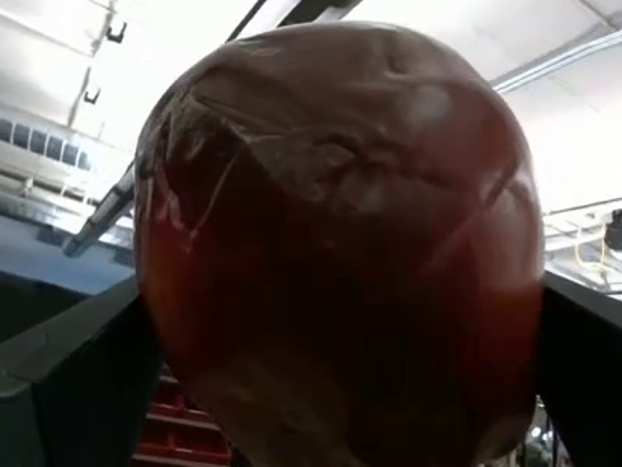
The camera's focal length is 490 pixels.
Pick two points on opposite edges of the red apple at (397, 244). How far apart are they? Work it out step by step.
Actual span ≈ 6.7 cm
Edges: (136, 244), (541, 244)
Apparent span = 541 - 136 = 405 px
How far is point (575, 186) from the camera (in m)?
3.445
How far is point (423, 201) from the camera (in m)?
0.071
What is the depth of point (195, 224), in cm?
7.5
